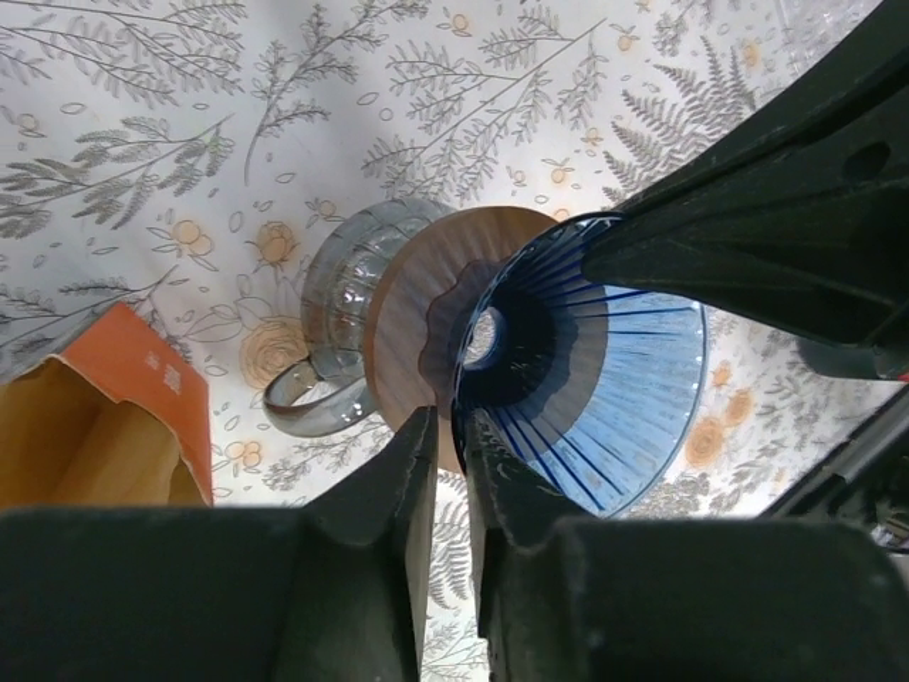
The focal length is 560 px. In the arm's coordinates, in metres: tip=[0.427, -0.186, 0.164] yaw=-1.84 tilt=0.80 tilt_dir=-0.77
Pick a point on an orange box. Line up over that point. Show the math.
Orange box: pixel (105, 425)
Spot straight below the gripper: (397, 383)
Error right in the picture ~ -0.085 m
Error up in the picture ~ -0.007 m
Picture right, in the arm's axes = (cos(yaw), sin(yaw)) = (cos(-1.84), sin(-1.84)) = (-0.266, -0.964)
Picture up, in the arm's axes = (-sin(yaw), cos(yaw)) = (0.964, -0.266)
Move = error right * picture right + error up * picture up = -0.085 * (-0.266, -0.964) + (-0.007) * (0.964, -0.266) = (0.016, 0.084) m
New position = tip + move = (0.427, -0.186) + (0.016, 0.084) = (0.443, -0.102) m
Length of the move = sqrt(0.016**2 + 0.084**2) = 0.086 m
Lined up to begin with (within 0.02 m)? 0.086 >= 0.02, so no
